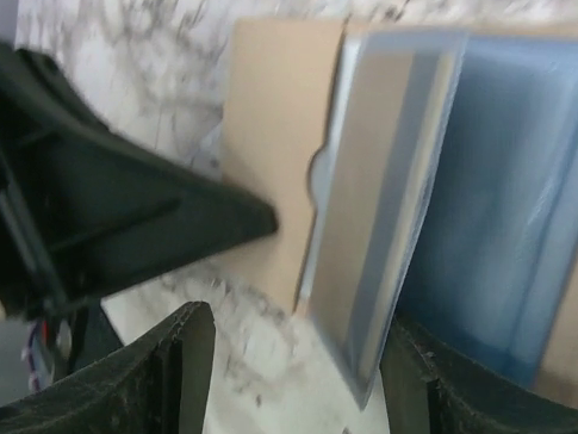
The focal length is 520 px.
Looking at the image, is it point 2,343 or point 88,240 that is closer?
point 88,240

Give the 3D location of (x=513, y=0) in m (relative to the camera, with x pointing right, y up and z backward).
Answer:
(0.057, 0.055, -0.131)

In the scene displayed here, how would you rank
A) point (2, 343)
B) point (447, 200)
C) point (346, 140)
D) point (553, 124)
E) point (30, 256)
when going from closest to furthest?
point (553, 124) → point (447, 200) → point (346, 140) → point (30, 256) → point (2, 343)

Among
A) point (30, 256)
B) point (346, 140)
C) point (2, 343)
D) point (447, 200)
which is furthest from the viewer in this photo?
point (2, 343)

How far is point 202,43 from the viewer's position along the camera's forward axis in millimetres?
256

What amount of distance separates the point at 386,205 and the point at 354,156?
0.03 metres

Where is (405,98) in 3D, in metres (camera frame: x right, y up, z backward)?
(0.029, 0.029, -0.127)

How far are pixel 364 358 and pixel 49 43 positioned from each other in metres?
0.45

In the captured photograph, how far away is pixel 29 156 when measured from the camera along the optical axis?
190 millimetres

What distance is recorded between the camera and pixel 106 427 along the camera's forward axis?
73 millimetres

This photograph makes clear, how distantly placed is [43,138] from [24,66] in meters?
0.03

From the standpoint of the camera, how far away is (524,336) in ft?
0.39

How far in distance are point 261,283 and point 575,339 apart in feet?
0.41

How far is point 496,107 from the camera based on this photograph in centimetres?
12.3

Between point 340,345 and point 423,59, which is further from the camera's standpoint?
point 340,345

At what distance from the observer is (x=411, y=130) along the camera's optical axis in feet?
0.40

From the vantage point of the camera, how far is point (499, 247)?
0.405 feet

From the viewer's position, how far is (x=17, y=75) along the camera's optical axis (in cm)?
18.7

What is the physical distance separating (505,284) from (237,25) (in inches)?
6.01

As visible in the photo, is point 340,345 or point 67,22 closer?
point 340,345

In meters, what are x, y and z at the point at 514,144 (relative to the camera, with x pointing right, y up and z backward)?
(0.053, 0.017, -0.120)

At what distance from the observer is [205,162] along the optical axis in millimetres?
252
